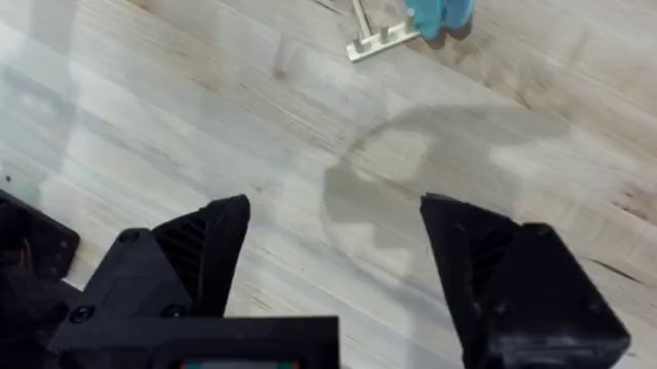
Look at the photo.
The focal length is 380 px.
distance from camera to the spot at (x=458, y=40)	38cm.
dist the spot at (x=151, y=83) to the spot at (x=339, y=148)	23cm.
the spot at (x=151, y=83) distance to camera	43cm.
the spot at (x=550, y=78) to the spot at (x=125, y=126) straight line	47cm.
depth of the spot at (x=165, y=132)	44cm.
